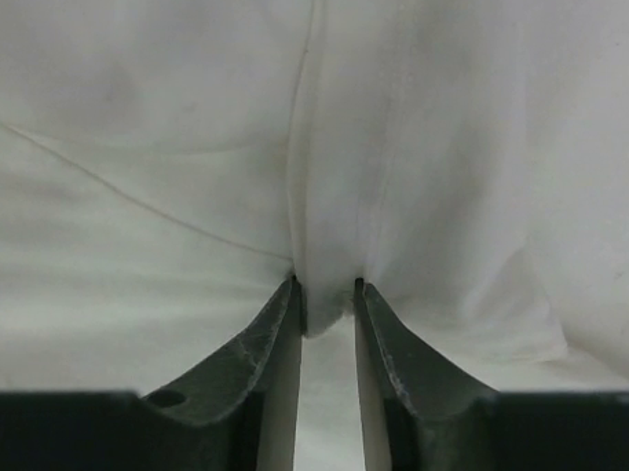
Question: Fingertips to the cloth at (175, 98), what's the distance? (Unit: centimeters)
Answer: 6.5

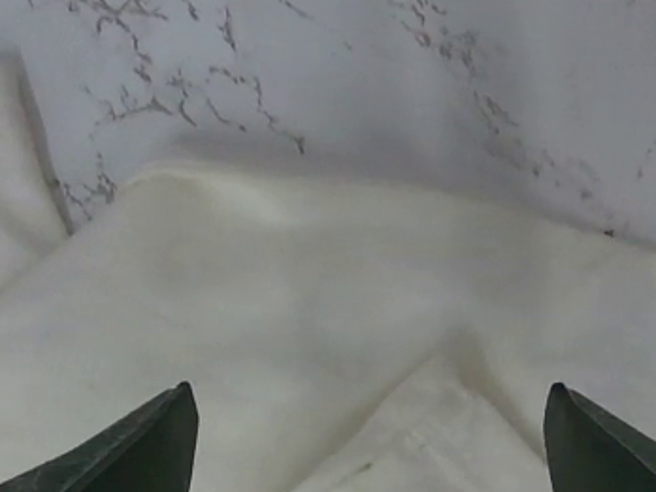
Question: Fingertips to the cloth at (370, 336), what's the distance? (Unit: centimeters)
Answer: 5.9

